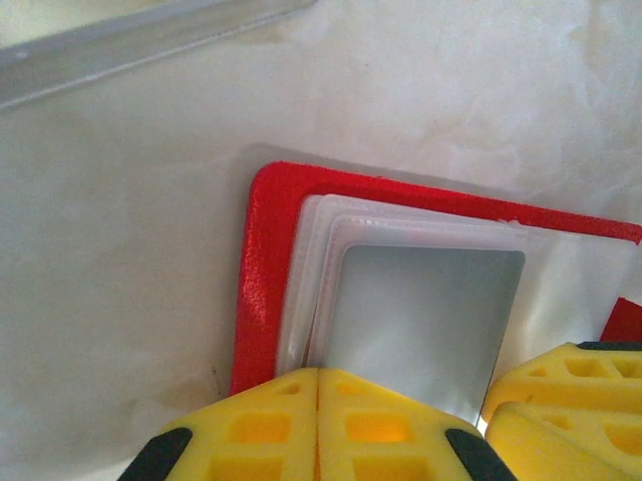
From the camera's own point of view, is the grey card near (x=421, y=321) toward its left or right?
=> right
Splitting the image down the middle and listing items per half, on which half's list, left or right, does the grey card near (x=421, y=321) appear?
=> right
